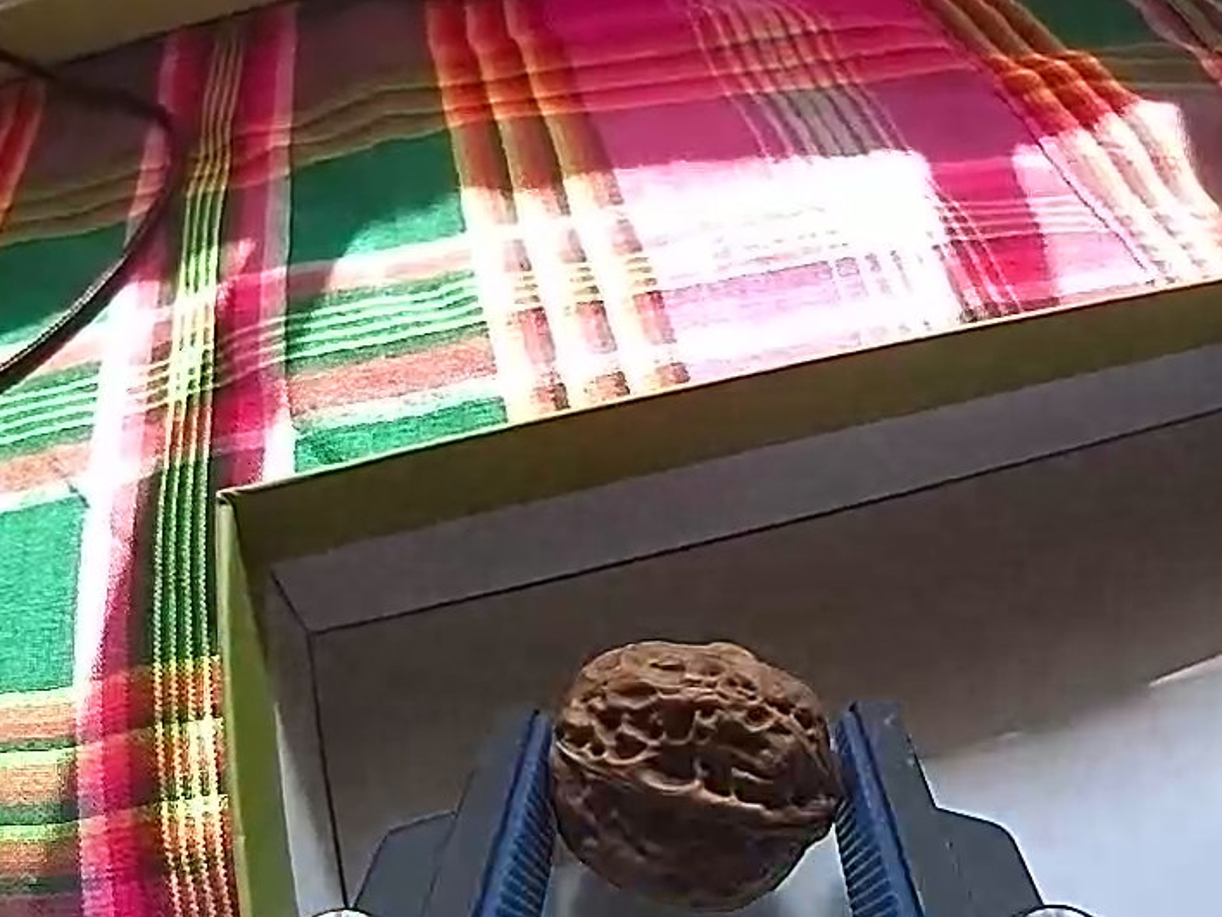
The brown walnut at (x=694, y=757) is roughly 30 millimetres across.
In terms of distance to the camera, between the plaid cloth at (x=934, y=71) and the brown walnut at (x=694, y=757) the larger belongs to the plaid cloth.
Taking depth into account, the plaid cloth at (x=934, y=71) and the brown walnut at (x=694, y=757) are 192 millimetres apart.
